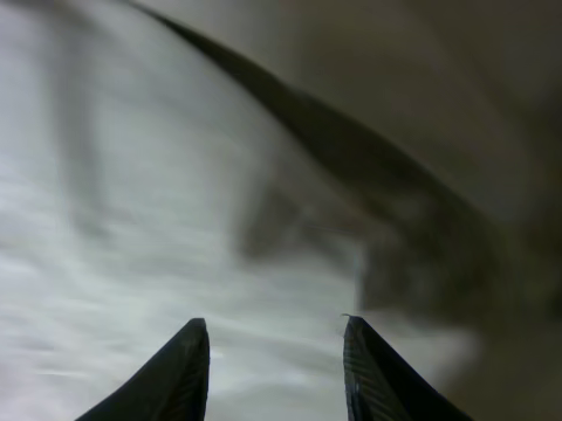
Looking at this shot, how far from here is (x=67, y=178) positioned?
0.143 meters

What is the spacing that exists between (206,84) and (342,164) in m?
0.046

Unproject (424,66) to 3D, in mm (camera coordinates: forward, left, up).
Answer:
(89, -34, 34)

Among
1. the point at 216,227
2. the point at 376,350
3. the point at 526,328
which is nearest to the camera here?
the point at 376,350

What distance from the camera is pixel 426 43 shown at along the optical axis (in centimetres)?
8.7

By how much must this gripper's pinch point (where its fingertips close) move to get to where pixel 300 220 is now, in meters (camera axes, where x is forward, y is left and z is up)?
(0.019, -0.007, 0.031)

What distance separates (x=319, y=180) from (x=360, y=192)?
0.012m

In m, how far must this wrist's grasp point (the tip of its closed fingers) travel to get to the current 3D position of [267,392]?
0.058

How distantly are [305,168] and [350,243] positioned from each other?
0.083 feet

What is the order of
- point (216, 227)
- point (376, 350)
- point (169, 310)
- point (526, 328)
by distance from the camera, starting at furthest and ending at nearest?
point (169, 310) > point (216, 227) > point (526, 328) > point (376, 350)

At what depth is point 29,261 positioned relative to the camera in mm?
169

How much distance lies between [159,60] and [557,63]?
101 millimetres

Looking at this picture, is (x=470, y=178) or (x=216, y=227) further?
(x=216, y=227)

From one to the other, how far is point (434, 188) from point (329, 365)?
0.069 meters

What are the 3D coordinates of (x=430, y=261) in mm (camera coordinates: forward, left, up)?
(103, -40, -14)

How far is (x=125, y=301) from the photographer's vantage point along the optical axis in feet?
0.506

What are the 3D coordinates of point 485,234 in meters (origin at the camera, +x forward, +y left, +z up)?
(0.096, -0.051, -0.006)

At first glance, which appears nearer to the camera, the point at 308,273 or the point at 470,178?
the point at 470,178

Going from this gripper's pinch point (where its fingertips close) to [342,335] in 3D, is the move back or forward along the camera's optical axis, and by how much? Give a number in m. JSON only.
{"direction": "forward", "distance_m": 0.027}

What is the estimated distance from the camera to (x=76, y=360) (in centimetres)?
18.2

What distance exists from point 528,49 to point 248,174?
0.075 m

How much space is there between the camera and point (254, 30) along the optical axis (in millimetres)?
100

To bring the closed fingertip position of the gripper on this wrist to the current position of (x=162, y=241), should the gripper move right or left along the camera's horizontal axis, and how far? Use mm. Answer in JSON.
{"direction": "left", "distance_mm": 41}

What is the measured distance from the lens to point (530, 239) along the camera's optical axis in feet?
0.304

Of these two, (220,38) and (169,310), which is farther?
(169,310)

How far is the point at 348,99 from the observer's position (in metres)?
0.097

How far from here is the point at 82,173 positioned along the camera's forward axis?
14.0 centimetres
